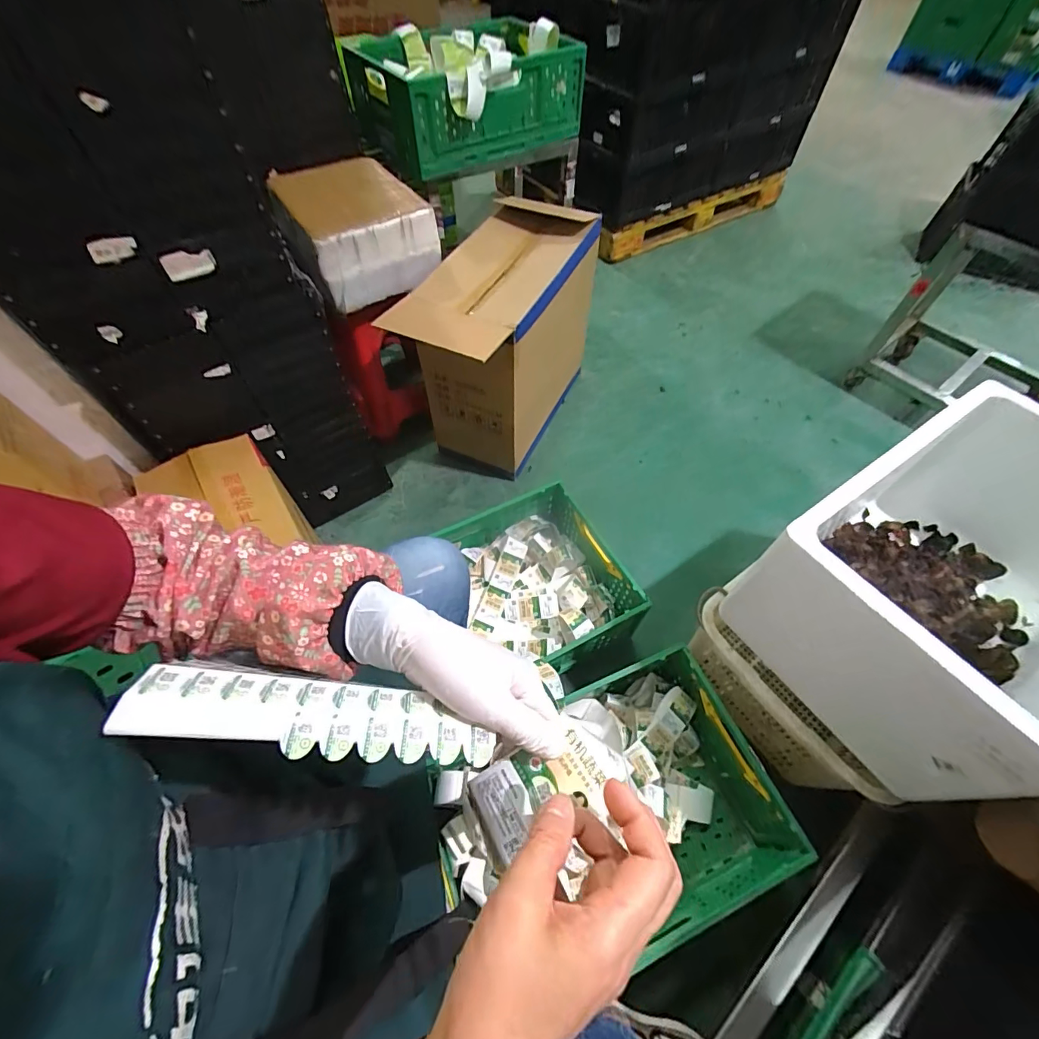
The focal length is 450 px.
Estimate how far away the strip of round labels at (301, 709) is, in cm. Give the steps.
Edges: (122, 693), (497, 745)
Actual size ≈ 22.1 cm
Size in pixels = √((497 − 122)² + (745 − 693)²) = 379 px
Distance from the camera = focal length × actual size / size in pixels = 450 × 22.1 / 379 = 26.2 cm
